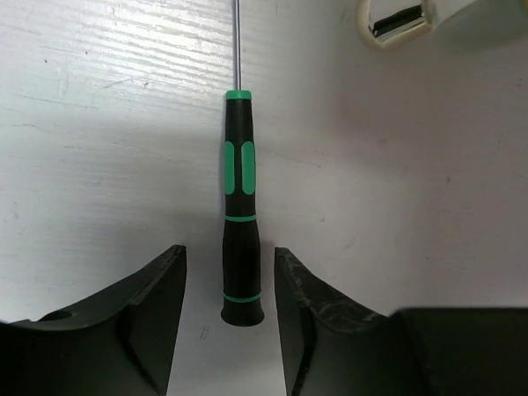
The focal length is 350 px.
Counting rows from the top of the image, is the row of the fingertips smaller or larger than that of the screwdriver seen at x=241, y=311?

smaller

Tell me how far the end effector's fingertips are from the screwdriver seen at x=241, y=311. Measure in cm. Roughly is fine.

3

